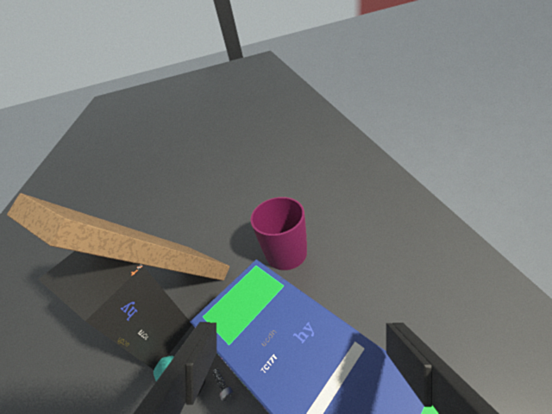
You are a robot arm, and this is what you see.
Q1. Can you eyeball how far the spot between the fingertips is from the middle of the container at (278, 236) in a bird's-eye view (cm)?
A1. 13.4

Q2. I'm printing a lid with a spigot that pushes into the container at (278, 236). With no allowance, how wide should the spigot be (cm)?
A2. 4.6

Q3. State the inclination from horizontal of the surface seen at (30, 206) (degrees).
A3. 28

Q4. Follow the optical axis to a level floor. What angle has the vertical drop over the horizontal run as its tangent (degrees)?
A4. 41

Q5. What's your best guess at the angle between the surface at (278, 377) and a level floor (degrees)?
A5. 0

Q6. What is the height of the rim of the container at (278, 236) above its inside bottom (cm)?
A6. 5.0

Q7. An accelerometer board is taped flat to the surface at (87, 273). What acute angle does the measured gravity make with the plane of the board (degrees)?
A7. 90

